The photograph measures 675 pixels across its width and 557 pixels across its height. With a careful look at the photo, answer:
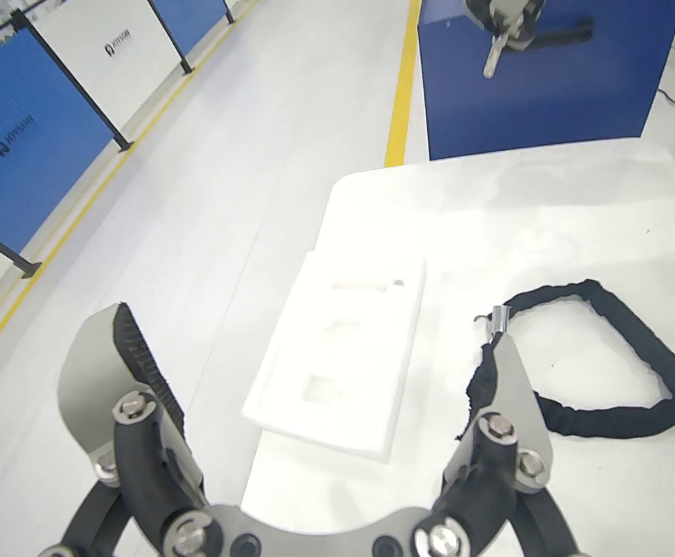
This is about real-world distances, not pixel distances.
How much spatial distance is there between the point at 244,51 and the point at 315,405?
14.006ft

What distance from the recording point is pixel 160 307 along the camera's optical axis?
5.416ft

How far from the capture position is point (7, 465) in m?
1.292

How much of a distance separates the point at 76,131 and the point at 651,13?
350.7cm

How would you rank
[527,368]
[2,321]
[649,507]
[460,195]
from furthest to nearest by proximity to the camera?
[2,321]
[460,195]
[527,368]
[649,507]

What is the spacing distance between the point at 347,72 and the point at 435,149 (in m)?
2.181

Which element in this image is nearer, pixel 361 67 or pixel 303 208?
pixel 303 208

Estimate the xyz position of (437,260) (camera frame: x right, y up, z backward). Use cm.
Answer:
(16.2, 2.9, -56.0)

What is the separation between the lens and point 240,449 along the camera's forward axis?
1.089 metres

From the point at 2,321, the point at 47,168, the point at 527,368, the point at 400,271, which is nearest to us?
the point at 527,368

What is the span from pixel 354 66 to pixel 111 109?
7.238ft

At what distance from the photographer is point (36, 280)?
222.7 cm

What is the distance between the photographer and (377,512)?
35.0 cm

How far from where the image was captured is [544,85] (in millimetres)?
639

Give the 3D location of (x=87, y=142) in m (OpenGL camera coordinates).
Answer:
(-2.118, 1.163, -2.772)

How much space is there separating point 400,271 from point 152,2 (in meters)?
4.528

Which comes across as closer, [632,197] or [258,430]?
[632,197]

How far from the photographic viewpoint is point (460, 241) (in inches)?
22.43

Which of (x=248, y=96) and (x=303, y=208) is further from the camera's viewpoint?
(x=248, y=96)

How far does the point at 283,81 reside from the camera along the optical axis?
2.845 metres

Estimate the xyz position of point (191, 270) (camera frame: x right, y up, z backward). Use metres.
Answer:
(-0.775, 0.044, -1.750)

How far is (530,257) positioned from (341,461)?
399 millimetres

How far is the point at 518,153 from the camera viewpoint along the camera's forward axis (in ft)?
2.177
